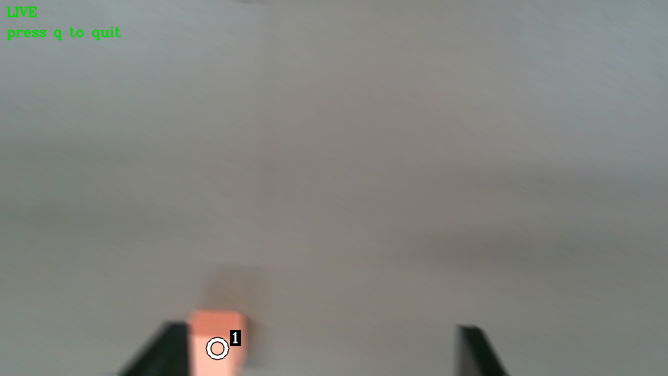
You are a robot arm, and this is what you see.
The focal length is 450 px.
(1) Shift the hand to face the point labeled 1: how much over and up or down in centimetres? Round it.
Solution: 15cm left, 19cm down.
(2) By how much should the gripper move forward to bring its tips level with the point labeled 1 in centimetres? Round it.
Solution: ~35cm.
